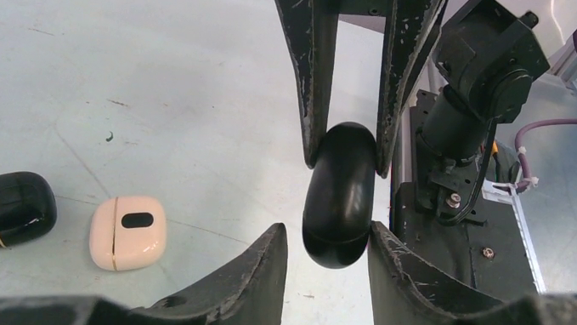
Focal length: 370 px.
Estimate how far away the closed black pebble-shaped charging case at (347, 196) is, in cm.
13.5
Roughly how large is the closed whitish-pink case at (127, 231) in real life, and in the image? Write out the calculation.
Real size ≈ 5.1 cm
Opposite edges: (127, 196), (127, 270)
Size in the image = 270 − 196 = 74 px
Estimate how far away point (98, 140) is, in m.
0.304
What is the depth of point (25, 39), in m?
0.366
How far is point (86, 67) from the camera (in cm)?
35.9
